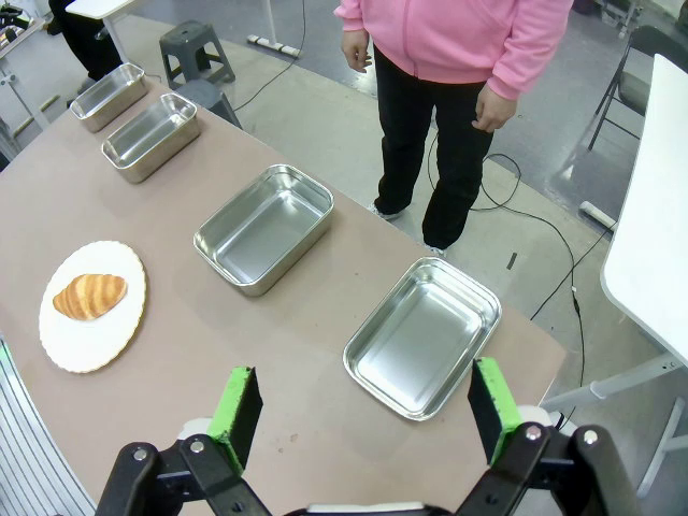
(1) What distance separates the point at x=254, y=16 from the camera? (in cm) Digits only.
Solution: 261.6
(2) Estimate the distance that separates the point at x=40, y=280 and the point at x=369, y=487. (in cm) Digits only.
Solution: 64.3
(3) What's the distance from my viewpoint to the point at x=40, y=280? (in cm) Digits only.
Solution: 54.8
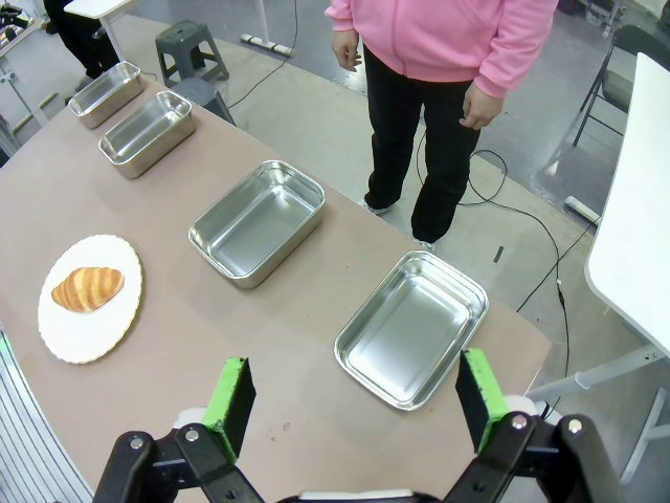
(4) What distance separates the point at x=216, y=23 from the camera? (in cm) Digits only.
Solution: 260.9
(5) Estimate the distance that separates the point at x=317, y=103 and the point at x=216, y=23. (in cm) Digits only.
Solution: 151.3
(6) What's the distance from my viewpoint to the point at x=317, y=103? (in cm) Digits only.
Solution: 203.4
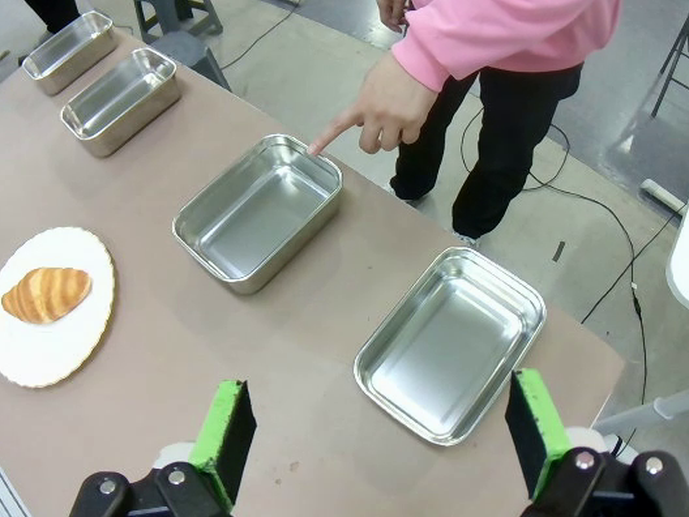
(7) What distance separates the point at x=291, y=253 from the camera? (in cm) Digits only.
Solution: 52.3
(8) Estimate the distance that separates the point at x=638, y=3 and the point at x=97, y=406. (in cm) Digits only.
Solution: 332.8
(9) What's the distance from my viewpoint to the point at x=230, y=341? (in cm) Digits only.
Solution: 50.1
